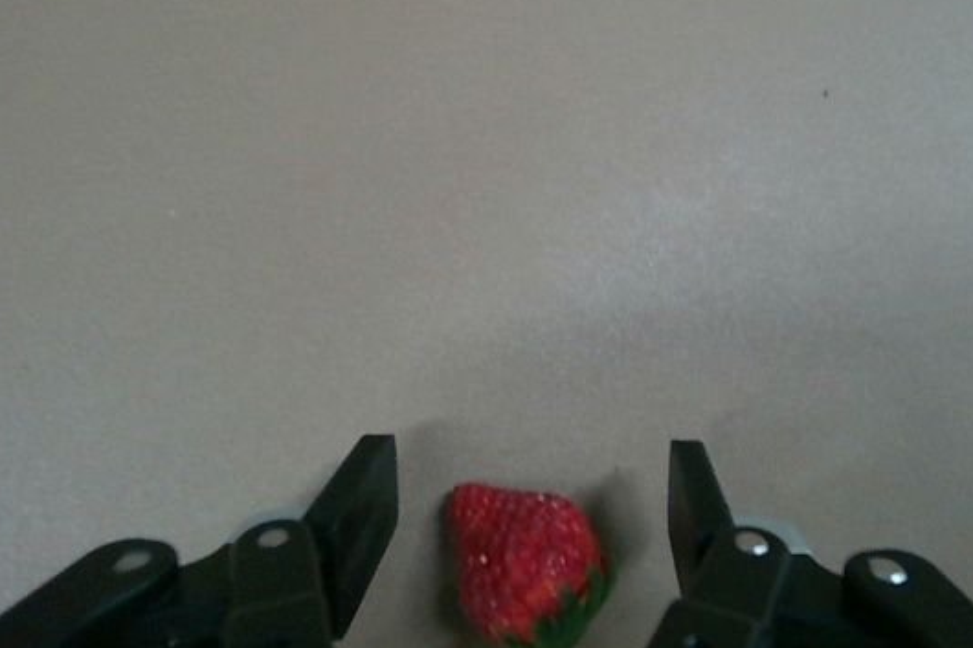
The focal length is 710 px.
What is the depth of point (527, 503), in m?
0.153
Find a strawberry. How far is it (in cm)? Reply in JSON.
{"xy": [531, 566], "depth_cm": 14.3}
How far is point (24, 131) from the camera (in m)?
0.166
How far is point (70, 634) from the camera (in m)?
0.090
